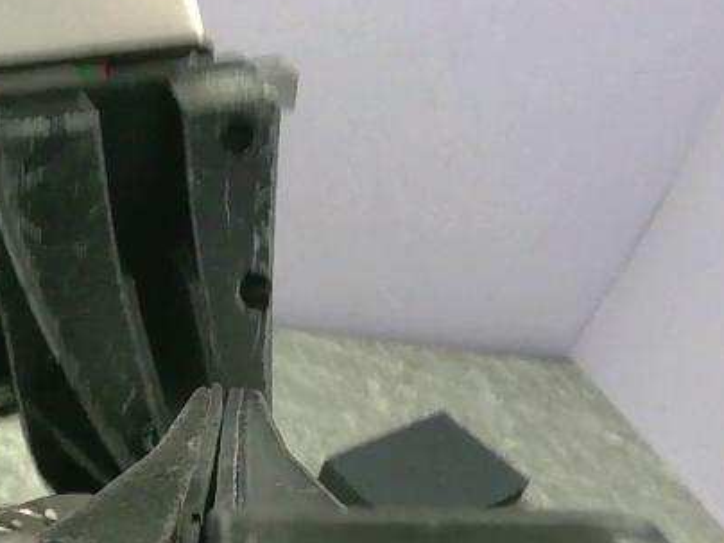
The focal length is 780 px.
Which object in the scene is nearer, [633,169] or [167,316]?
[167,316]

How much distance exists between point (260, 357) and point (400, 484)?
0.467 metres

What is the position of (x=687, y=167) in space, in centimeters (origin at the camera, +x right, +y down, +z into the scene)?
(33.9, -10.9, 87.8)

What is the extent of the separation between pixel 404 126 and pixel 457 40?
0.293 ft

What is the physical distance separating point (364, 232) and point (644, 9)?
0.333 m

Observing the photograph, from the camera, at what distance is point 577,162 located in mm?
849

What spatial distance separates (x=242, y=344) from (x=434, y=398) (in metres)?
0.635

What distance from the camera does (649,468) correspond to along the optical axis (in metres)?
0.804

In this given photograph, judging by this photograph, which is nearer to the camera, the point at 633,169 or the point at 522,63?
the point at 522,63

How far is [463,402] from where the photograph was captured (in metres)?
0.797

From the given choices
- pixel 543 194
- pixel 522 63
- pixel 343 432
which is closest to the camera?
pixel 343 432

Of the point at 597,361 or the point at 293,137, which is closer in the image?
the point at 293,137

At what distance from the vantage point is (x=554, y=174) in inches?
33.32

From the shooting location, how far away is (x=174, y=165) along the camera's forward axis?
0.158 metres

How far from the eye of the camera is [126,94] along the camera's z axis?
149 mm

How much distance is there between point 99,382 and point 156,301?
2.5 cm

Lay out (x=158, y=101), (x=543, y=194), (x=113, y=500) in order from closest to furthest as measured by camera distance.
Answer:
(x=113, y=500) < (x=158, y=101) < (x=543, y=194)

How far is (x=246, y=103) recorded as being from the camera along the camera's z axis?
15.3 centimetres

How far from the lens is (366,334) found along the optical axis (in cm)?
86.5

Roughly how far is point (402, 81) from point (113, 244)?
615 millimetres

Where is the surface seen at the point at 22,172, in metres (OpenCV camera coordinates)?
(-0.061, -0.018, 0.135)

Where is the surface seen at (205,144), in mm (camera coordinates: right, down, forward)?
(-31, -25, 152)

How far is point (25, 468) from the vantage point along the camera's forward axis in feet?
1.689
